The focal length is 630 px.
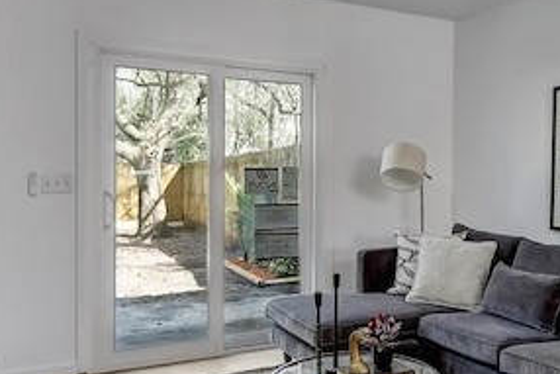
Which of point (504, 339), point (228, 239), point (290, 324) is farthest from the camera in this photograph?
point (228, 239)

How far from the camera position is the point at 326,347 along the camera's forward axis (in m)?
3.43

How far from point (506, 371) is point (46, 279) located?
2.72m

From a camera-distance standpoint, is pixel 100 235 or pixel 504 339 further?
pixel 100 235

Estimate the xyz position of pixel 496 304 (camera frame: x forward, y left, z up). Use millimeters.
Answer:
(3316, -1197, -649)

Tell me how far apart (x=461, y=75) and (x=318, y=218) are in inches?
66.4

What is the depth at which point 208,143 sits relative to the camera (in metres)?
4.38

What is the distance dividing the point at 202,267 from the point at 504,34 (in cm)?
275

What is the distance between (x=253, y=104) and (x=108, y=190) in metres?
1.13

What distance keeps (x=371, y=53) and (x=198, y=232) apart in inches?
73.8

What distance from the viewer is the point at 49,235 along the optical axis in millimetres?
4012

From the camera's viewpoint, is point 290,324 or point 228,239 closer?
point 290,324

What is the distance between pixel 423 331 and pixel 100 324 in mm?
2019

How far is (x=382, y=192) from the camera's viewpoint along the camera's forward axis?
190 inches

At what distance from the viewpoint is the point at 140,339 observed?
4265 mm

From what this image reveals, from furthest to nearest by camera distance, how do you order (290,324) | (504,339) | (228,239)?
1. (228,239)
2. (290,324)
3. (504,339)

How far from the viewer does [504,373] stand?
9.16 feet

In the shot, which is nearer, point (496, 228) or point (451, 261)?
point (451, 261)

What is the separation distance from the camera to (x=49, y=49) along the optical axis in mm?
3979

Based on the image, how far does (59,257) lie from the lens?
13.2 ft

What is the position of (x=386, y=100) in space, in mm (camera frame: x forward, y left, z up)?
(4845, -854, 681)

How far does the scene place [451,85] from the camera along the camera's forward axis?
504 centimetres

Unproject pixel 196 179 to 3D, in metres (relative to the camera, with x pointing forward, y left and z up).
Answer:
(4.35, 0.53, 0.06)
